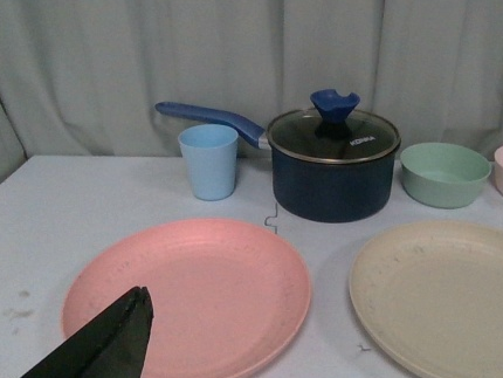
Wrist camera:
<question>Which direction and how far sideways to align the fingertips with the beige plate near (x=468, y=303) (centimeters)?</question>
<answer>16.4 right</answer>
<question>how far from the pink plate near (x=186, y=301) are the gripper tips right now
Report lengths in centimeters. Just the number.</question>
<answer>38.3</answer>
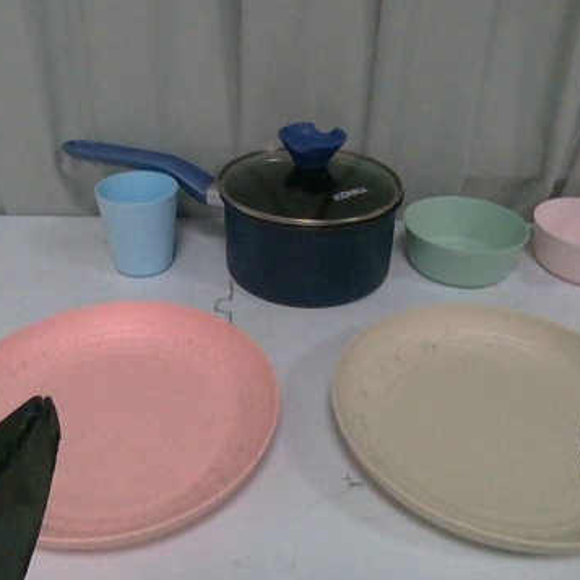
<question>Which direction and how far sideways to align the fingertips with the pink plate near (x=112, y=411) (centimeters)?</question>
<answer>10.6 left</answer>
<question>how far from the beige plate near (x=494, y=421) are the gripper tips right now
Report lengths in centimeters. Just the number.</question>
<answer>39.2</answer>
